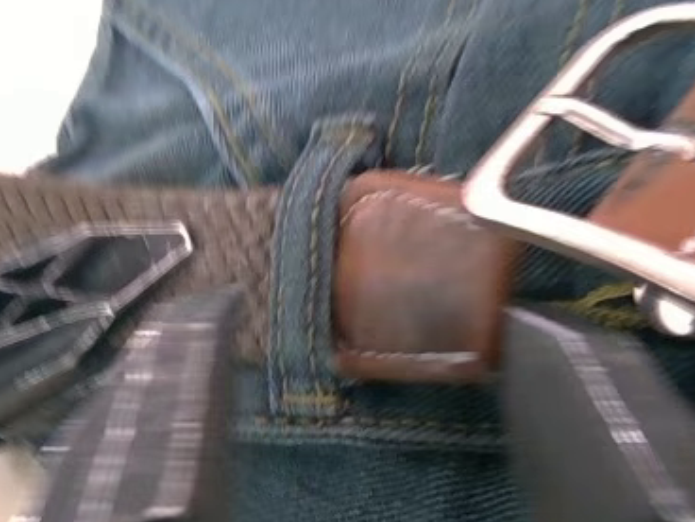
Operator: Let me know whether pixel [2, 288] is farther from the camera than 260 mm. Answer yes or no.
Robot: no
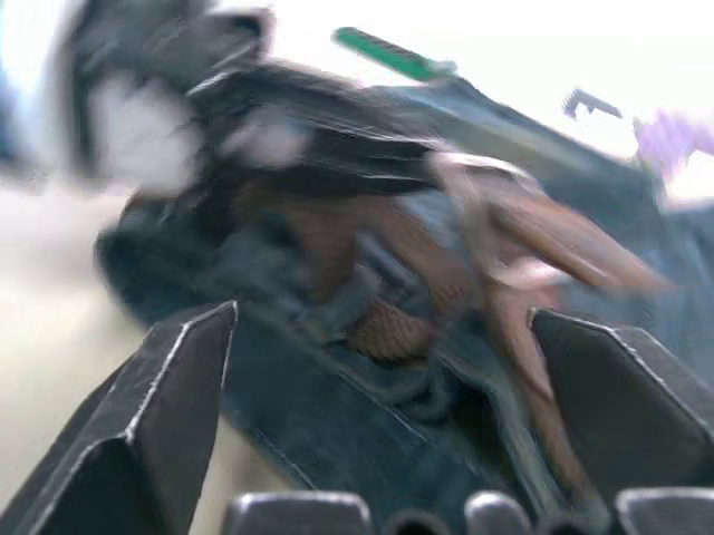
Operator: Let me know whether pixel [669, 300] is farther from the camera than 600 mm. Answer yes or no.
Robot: no
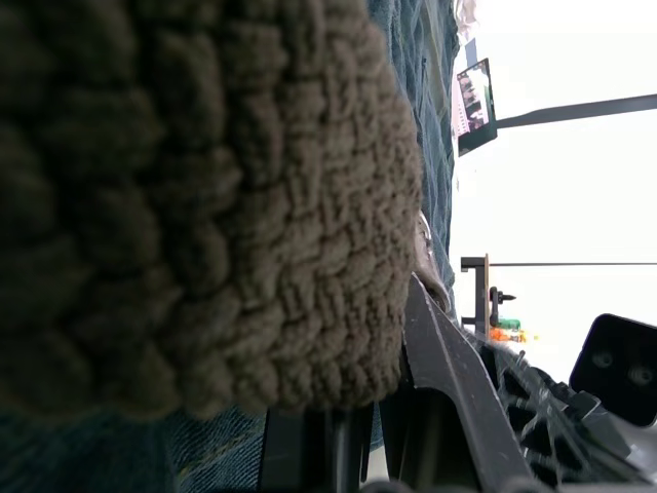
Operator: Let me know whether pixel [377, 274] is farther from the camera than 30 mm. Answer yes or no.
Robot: yes
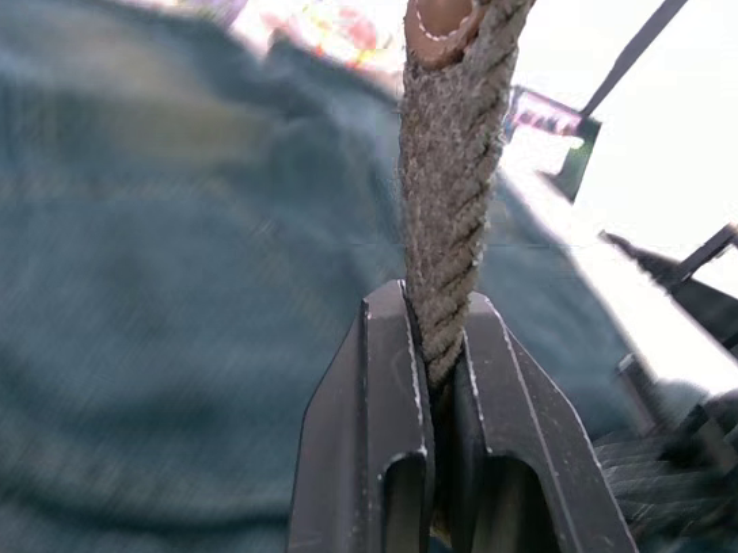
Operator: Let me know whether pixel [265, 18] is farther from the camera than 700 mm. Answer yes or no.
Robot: no
